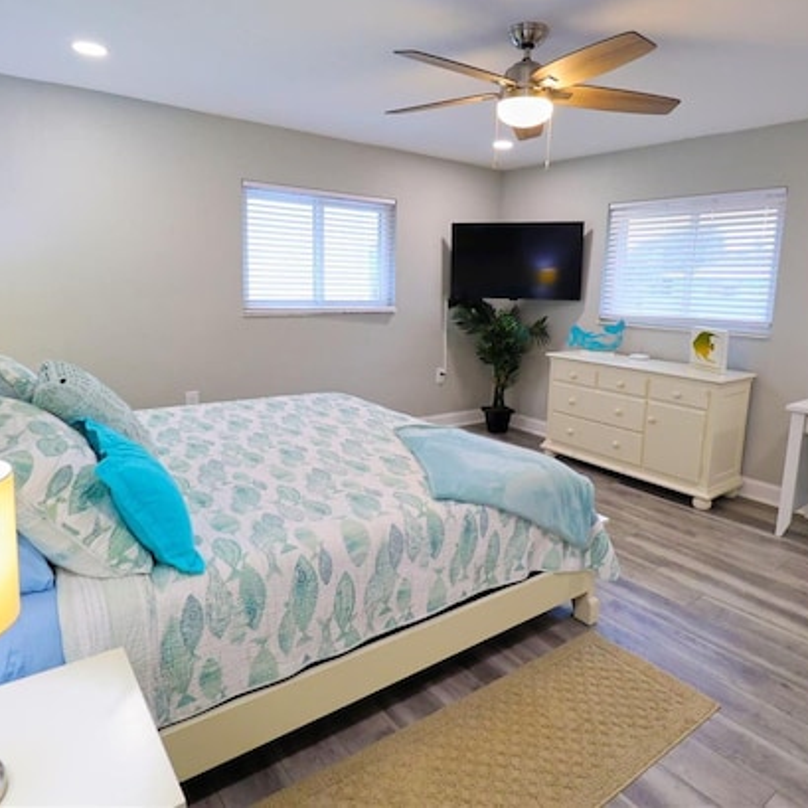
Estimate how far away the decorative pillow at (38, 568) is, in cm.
142.3
